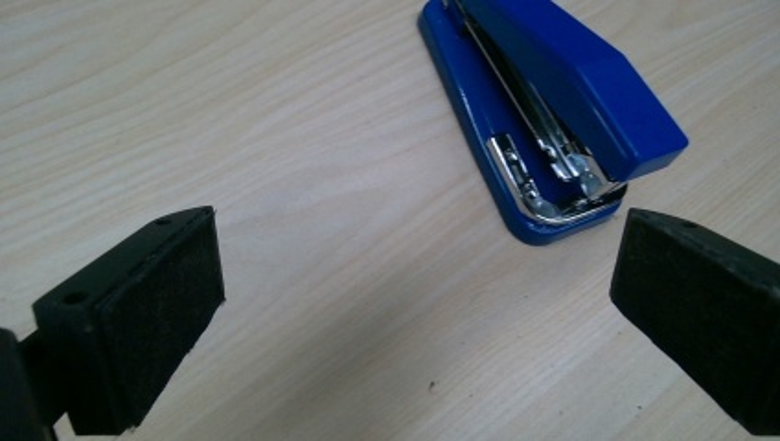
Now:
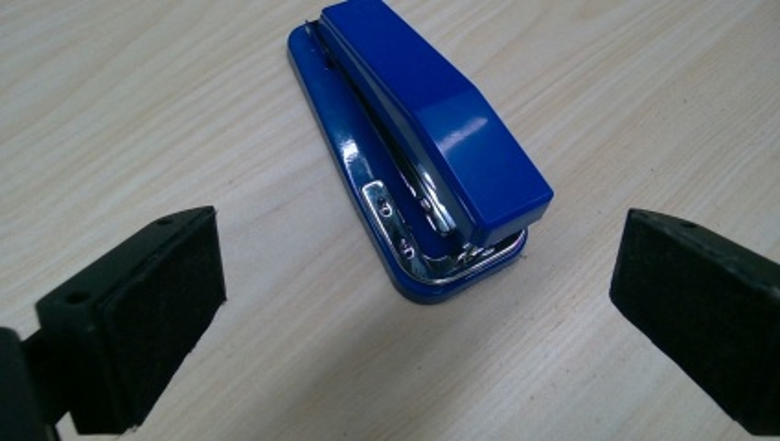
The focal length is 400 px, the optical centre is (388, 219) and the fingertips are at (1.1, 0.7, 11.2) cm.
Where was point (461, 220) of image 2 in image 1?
[609, 155]
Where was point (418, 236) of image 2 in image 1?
[538, 182]
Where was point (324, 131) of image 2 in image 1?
[452, 90]
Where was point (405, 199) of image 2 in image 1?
[529, 151]
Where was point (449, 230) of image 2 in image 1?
[572, 177]
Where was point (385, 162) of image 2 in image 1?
[513, 119]
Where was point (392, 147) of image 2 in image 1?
[524, 106]
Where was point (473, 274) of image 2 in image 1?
[579, 222]
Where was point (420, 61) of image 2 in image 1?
[568, 31]
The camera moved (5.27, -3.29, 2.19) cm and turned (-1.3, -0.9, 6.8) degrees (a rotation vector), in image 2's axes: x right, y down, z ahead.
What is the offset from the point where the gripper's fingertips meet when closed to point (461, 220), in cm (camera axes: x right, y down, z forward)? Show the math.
Same point in image 1: (609, 155)
Lens distortion: small
Corrected for the turn = (609, 155) rotated by (1.3, 0.9, -6.8) degrees = (608, 119)
Shift in x = 608 - 461 = 147 px
Pixels from centre = 608 - 388 = 220 px
Depth = (focal length * move right - pixels from centre * move ahead) / shift = (400 * 5.27 - 220 * 2.19) / 147 = (2108 - 481.8) / 147 = 1626.2 / 147 = 11.1 cm
Right of the camera = (x - centre x) * depth / focal length = (461 - 388) * 11.1 / 400 = 2.0 cm
Down from the camera = (y - centre y) * depth / focal length = (220 - 219) * 11.1 / 400 = 0.0 cm
From the fingertips = (right, down, depth) - fingertips = (2.0, 0.0, 11.1) - (1.1, 0.7, 11.2) = (0.9, -0.7, -0.1) cm
Is that point where the fingertips would close? yes
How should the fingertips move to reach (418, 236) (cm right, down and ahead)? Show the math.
Same point in image 1: (538, 182)
Lens distortion: small
Corrected for the turn = (538, 182) rotated by (1.3, 0.9, -6.8) degrees = (540, 155)
Shift in x = 540 - 418 = 122 px
Pixels from centre = 540 - 388 = 152 px
Depth = (focal length * move right - pixels from centre * move ahead) / shift = (400 * 5.27 - 152 * 2.19) / 122 = (2108 - 332.88) / 122 = 1775.12 / 122 = 14.6 cm
Right of the camera = (x - centre x) * depth / focal length = (418 - 388) * 14.6 / 400 = 1.1 cm
Down from the camera = (y - centre y) * depth / focal length = (236 - 219) * 14.6 / 400 = 0.6 cm
From the fingertips = (right, down, depth) - fingertips = (1.1, 0.6, 14.6) - (1.1, 0.7, 11.2) = (0.0, -0.1, 3.4) cm
Is that point where the fingertips would close? no
